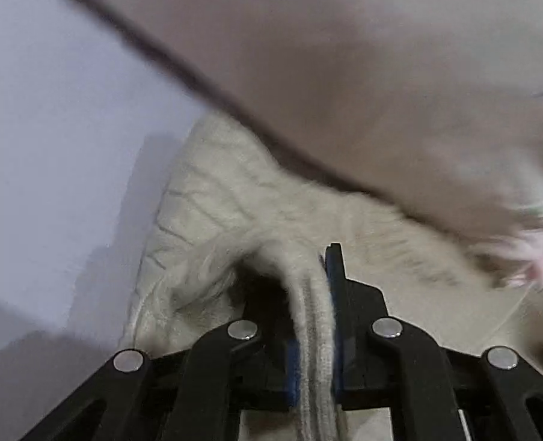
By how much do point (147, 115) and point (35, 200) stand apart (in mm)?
58

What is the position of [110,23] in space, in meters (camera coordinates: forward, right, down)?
(0.138, -0.075, -0.084)

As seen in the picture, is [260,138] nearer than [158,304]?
No

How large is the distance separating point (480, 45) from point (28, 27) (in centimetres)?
18.2

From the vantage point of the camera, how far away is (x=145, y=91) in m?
0.141

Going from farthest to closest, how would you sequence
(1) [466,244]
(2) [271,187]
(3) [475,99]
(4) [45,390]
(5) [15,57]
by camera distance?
(1) [466,244]
(2) [271,187]
(3) [475,99]
(5) [15,57]
(4) [45,390]

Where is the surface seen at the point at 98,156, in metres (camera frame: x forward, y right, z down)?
(0.119, -0.061, -0.020)

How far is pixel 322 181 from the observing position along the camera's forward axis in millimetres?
184

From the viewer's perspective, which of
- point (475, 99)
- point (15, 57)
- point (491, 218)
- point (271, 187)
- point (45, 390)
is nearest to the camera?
point (45, 390)

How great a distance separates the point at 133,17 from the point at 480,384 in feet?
0.552

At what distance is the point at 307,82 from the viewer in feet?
0.448

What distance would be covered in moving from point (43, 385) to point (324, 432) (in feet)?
0.251

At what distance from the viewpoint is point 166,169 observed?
0.135 metres

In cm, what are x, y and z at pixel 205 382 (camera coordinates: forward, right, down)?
(7.0, -1.4, 3.3)

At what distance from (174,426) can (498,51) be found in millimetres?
161

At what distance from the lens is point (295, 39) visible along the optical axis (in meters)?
0.122

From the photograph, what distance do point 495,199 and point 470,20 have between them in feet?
0.382

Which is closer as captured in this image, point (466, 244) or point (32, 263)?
point (32, 263)

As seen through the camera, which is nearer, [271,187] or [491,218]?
[271,187]

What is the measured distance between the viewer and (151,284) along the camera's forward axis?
115 millimetres

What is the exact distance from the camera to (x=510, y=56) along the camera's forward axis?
4.65 inches

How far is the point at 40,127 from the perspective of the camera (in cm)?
10.7

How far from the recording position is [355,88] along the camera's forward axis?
5.30 inches
